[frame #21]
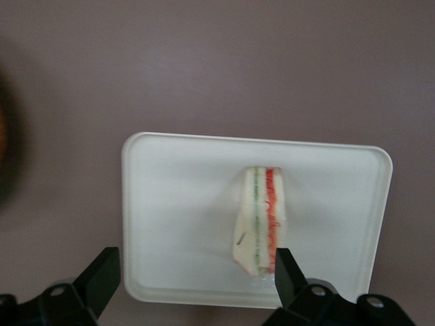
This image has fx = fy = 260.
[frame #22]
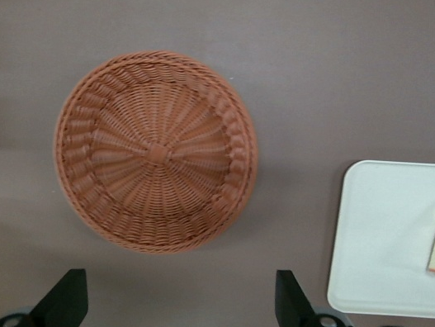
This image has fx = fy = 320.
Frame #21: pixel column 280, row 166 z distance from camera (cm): 37
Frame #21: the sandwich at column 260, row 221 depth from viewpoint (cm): 33
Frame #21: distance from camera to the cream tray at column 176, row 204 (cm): 39
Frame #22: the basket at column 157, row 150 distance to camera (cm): 49
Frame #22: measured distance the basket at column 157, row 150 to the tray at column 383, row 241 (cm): 40
